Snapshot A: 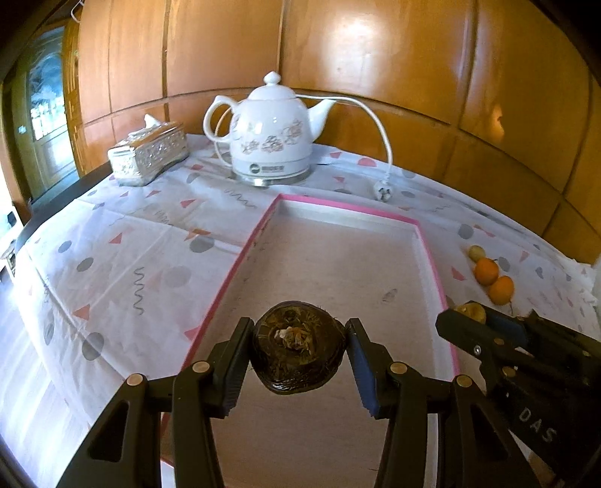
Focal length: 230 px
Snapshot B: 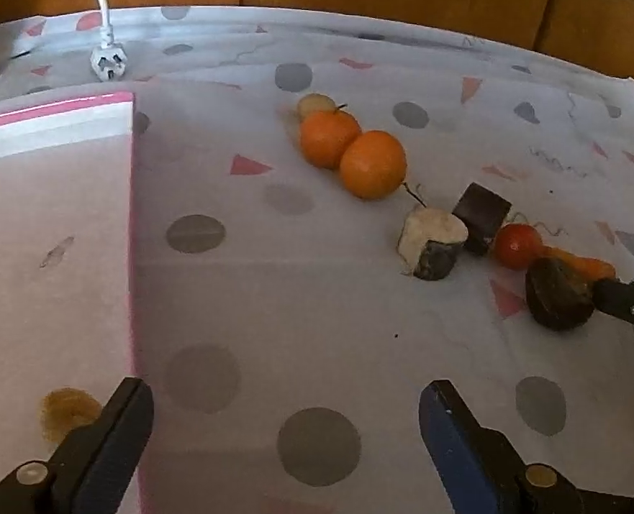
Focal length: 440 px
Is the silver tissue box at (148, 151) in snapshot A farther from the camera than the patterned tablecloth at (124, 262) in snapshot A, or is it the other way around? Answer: The silver tissue box
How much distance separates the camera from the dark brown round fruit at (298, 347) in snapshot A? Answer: 9.3 centimeters
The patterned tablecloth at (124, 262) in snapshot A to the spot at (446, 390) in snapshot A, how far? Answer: 31.6 centimeters
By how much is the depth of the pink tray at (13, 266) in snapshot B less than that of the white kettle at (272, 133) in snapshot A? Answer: 13.3 centimeters
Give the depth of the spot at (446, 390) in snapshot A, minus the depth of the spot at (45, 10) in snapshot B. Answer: -30.8 centimeters
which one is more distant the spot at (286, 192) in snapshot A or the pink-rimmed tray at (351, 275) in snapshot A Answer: The spot at (286, 192) in snapshot A
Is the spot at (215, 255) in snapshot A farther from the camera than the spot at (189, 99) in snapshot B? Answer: No
